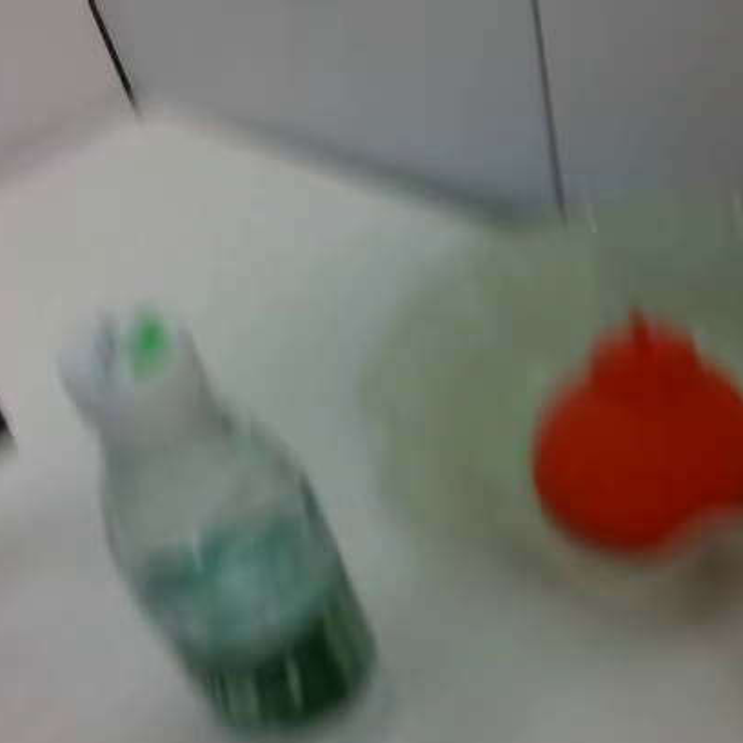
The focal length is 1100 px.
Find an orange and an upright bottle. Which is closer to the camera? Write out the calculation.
Orange: pixel (647, 453), depth ≈ 38.6 cm
Upright bottle: pixel (227, 565), depth ≈ 30.5 cm
Comparison: 30.5 < 38.6
Answer: upright bottle
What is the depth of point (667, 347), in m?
0.390
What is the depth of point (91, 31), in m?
0.800
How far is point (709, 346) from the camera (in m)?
0.490
